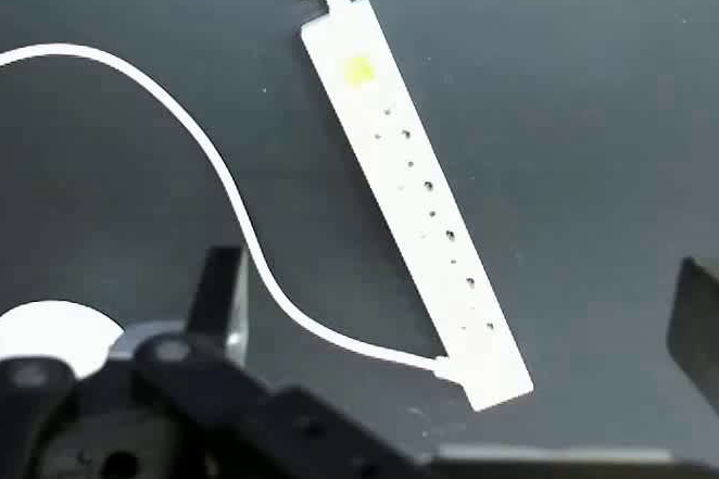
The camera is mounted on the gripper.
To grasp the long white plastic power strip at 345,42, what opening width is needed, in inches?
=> A gripper closing on the long white plastic power strip at 345,42 needs an opening of about 2 inches.
